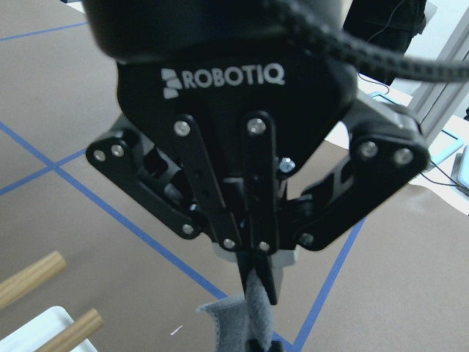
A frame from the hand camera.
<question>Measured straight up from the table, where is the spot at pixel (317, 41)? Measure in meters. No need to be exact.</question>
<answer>0.34 metres</answer>
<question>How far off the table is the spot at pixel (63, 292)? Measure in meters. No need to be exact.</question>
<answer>0.00 metres</answer>
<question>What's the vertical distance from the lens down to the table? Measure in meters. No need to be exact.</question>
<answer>0.36 metres</answer>
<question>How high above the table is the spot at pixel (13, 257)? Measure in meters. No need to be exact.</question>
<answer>0.00 metres</answer>
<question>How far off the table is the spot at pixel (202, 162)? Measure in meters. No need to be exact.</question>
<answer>0.28 metres</answer>
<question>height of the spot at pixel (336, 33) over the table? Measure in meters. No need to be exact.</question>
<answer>0.34 metres</answer>
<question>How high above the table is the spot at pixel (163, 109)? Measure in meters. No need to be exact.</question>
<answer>0.30 metres</answer>
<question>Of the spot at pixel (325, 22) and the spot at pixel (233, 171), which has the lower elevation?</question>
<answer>The spot at pixel (233, 171)</answer>
